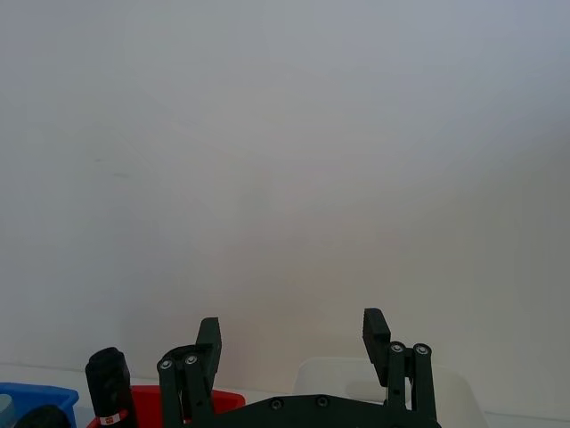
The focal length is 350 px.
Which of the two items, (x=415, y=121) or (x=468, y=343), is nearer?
(x=415, y=121)

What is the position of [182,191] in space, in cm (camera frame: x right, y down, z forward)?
(-14.2, -3.3, 49.2)

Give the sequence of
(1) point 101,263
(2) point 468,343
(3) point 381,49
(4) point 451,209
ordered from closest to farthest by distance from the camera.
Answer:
(3) point 381,49 < (4) point 451,209 < (2) point 468,343 < (1) point 101,263

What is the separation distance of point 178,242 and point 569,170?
0.495 metres

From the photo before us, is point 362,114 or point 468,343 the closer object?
point 362,114

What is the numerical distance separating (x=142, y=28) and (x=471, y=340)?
0.588m

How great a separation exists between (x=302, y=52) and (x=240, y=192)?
0.190m

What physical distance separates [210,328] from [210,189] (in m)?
0.347

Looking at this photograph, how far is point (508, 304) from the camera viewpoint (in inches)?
17.21

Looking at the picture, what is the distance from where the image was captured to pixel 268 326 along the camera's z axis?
522mm

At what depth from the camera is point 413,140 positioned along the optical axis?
40.9cm

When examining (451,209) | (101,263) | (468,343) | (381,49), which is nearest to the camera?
(381,49)

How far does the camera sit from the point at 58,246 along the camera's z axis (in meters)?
0.561

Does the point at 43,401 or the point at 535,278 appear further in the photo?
the point at 43,401

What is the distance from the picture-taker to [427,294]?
456 millimetres

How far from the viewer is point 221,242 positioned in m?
0.500

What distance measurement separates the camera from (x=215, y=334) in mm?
150

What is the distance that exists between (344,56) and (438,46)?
0.102 metres

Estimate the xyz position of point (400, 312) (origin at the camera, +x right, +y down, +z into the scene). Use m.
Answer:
(0.158, 0.132, 0.472)

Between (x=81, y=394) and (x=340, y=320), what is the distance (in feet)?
1.455

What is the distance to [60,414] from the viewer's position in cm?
31.0

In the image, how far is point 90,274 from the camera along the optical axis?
56.3 cm

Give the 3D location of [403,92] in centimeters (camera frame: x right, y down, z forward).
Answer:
(13.6, -13.9, 39.7)
